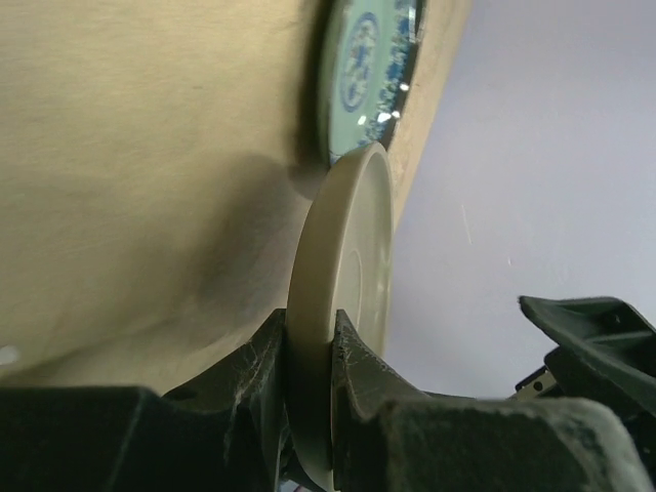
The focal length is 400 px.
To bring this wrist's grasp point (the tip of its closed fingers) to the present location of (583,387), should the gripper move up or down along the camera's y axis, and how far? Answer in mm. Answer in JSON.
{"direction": "down", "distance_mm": 57}

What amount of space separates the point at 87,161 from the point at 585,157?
0.614 metres

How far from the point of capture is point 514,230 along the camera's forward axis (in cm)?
57.6

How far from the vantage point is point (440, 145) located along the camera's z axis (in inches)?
23.40

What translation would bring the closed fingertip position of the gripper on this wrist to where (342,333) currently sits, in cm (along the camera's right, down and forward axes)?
(1.1, -0.1, -3.5)

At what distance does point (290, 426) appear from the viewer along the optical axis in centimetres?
11.4

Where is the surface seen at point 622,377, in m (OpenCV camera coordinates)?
(0.136, 0.060, 0.185)

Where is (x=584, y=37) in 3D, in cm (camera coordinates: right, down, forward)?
(34.5, -29.1, 54.0)

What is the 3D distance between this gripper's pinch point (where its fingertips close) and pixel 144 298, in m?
0.058

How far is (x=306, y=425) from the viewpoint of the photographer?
0.366ft

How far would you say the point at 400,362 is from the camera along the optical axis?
2.086 ft

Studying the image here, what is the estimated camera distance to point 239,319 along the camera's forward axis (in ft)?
0.681

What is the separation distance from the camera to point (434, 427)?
0.031m

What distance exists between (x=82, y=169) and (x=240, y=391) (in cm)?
6.9

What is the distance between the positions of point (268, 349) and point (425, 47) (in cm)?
37.5

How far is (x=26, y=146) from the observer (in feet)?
0.276

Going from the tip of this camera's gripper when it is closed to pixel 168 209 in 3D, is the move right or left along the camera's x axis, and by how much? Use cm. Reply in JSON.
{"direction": "left", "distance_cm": 4.6}

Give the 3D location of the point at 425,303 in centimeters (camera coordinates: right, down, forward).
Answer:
(14.4, 8.4, 61.9)

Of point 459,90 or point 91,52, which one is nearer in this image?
point 91,52

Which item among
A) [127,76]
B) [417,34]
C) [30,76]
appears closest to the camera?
[30,76]

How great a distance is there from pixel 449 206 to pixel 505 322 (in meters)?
0.190

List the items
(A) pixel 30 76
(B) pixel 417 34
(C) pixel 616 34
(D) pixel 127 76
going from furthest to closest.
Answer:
(C) pixel 616 34
(B) pixel 417 34
(D) pixel 127 76
(A) pixel 30 76

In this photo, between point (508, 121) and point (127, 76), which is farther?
point (508, 121)

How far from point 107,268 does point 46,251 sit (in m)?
0.020

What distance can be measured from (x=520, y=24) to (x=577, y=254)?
337 millimetres

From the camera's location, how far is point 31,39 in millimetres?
78

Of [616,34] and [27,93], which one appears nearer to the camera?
[27,93]
